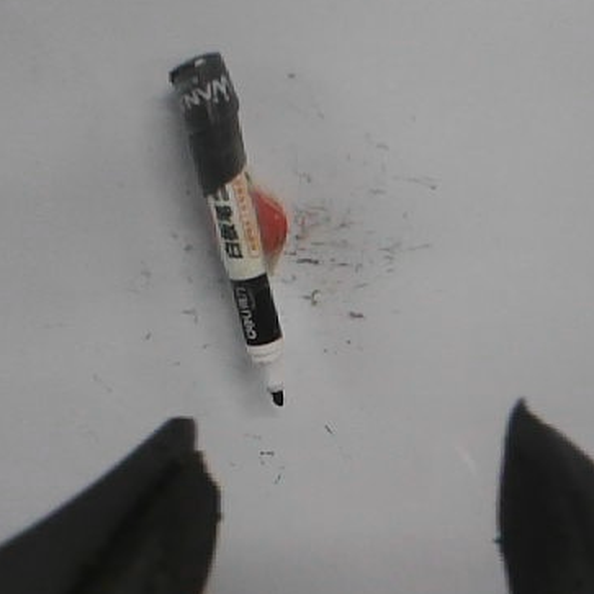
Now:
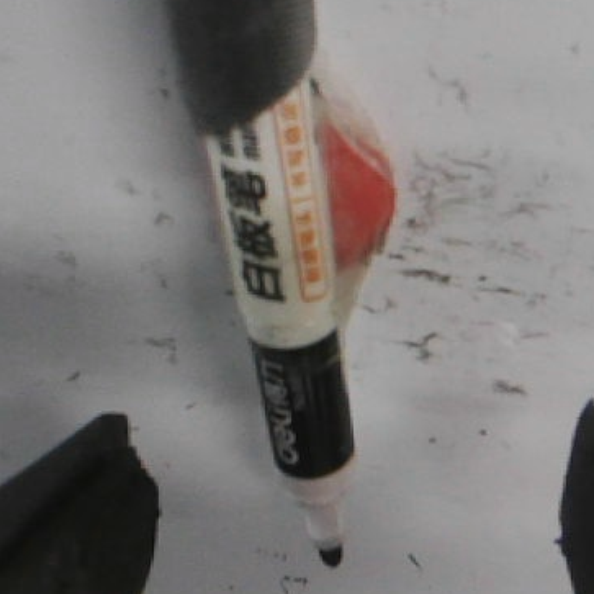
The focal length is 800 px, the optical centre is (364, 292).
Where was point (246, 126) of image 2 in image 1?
[222, 188]
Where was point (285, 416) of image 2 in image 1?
[248, 313]
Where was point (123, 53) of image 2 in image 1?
[172, 176]
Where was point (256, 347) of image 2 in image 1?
[233, 282]
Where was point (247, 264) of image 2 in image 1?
[226, 243]
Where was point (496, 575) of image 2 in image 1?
[373, 434]
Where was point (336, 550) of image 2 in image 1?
[279, 393]
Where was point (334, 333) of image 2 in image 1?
[265, 274]
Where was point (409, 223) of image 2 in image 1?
[296, 237]
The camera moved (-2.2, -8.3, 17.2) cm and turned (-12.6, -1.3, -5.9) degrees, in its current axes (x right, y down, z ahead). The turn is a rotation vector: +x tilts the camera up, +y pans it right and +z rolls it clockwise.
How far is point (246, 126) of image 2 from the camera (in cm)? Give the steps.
In image 1: (222, 188)
Lens distortion: small
Corrected for the turn = (222, 188) rotated by (12.6, 1.3, 5.9) degrees = (255, -13)
Shift in y = -13 - 126 = -139 px
Pixels from centre = -13 - 292 = -305 px
Depth = (focal length * move down - pixels from centre * move ahead) / shift = (800 * (-8.3) - (-305) * 17.2) / (-139) = (-6640 - (-5246)) / (-139) = -1394 / (-139) = 10.0 cm
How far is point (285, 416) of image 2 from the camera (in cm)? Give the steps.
In image 1: (248, 313)
Lens distortion: small
Corrected for the turn = (248, 313) rotated by (12.6, 1.3, 5.9) degrees = (272, 124)
Shift in y = 124 - 416 = -292 px
Pixels from centre = 124 - 292 = -168 px
Depth = (focal length * move down - pixels from centre * move ahead) / shift = (800 * (-8.3) - (-168) * 17.2) / (-292) = (-6640 - (-2889.6)) / (-292) = -3750.4 / (-292) = 12.8 cm
